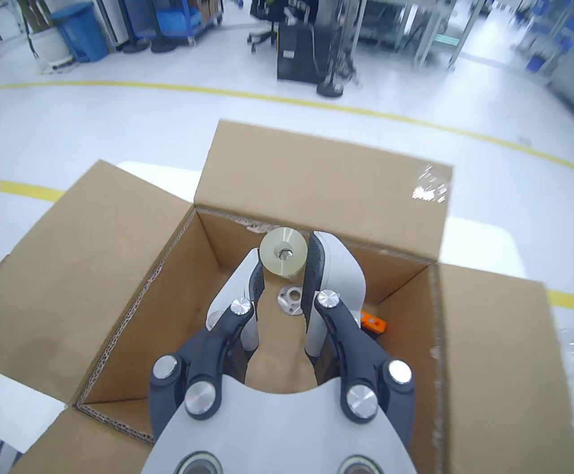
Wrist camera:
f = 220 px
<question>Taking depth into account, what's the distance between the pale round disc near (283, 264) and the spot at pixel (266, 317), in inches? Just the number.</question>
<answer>10.5</answer>
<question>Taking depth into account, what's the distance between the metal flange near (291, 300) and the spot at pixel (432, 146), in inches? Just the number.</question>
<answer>67.8</answer>
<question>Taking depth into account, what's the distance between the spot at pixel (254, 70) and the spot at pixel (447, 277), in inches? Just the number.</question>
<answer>99.4</answer>
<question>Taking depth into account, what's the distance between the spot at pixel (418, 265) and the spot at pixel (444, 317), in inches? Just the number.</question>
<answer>2.5</answer>
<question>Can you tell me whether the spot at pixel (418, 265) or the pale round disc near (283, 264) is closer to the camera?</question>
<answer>pale round disc near (283, 264)</answer>
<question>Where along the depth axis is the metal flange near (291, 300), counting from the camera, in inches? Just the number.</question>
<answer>14.3</answer>
